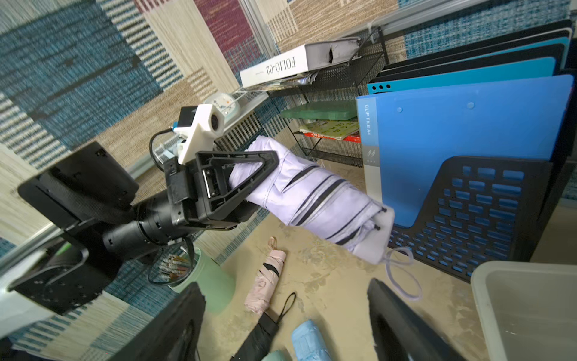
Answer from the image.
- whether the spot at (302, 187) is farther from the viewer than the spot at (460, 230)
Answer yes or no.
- No
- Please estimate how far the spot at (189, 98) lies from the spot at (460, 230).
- Measured in 3D, the distance from the spot at (189, 98) to the spot at (460, 230) is 702mm.
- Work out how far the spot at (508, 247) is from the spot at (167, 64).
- Between the spot at (508, 247) and the spot at (167, 64), the distance is 792mm.
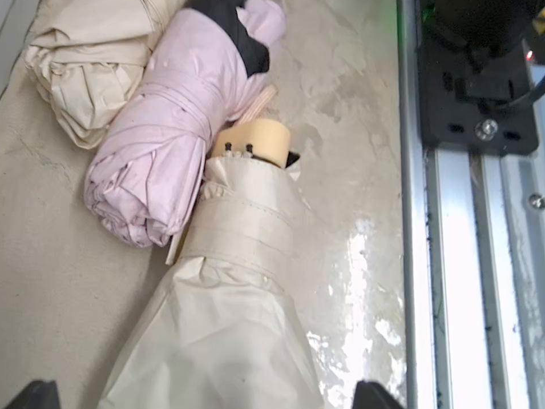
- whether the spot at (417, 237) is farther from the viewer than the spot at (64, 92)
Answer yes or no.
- Yes
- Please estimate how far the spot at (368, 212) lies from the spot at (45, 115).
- Measured in 3D, the distance from the spot at (368, 212) to the spot at (45, 115) is 229mm.
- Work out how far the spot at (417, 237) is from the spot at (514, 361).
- Between the spot at (417, 237) and the spot at (514, 361), the distance is 78mm.
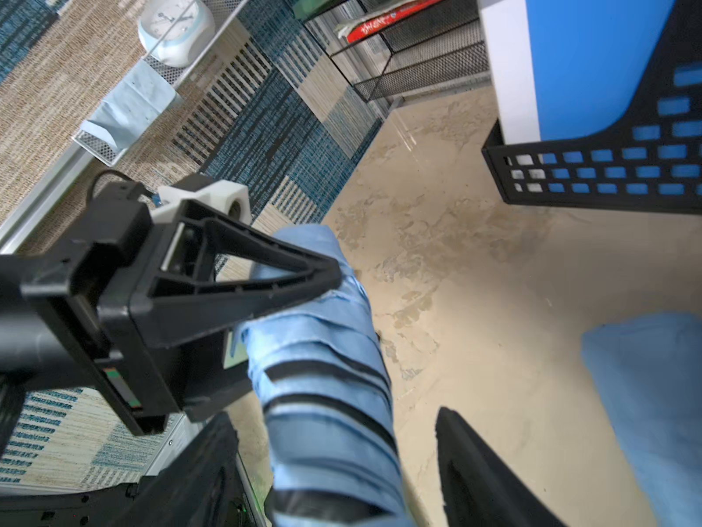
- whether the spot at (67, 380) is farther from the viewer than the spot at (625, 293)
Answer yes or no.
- No
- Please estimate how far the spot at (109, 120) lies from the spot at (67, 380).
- Measured in 3D, the distance from the spot at (109, 120) to the spot at (67, 380) is 409mm.
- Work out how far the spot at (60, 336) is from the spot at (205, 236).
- Between the spot at (60, 336) and the spot at (205, 236), the distance is 57mm.
